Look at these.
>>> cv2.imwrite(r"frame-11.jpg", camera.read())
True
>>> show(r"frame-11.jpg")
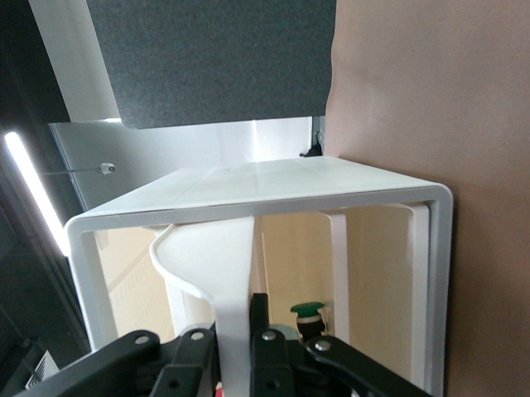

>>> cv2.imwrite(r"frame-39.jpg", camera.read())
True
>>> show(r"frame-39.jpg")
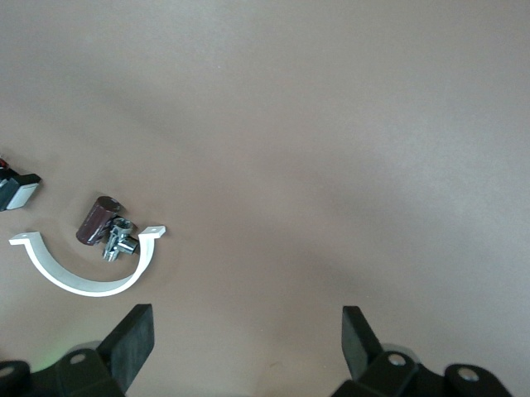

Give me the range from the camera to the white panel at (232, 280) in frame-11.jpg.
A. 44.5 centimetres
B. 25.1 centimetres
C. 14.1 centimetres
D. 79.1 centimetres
C
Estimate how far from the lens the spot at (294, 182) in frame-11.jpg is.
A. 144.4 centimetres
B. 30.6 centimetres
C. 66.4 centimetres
B
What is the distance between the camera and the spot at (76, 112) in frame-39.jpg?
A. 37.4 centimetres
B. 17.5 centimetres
A
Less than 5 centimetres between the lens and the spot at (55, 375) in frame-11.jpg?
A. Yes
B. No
B
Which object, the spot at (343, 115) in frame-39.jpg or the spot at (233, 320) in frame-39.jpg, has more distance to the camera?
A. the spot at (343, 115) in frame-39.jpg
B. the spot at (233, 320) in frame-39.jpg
B
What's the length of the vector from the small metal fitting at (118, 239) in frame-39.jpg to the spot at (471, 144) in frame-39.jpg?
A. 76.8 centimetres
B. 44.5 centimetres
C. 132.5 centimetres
B
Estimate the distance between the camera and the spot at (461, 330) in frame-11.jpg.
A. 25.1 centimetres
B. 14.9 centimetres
A
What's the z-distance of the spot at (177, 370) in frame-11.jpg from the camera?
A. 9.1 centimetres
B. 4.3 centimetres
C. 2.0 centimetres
A
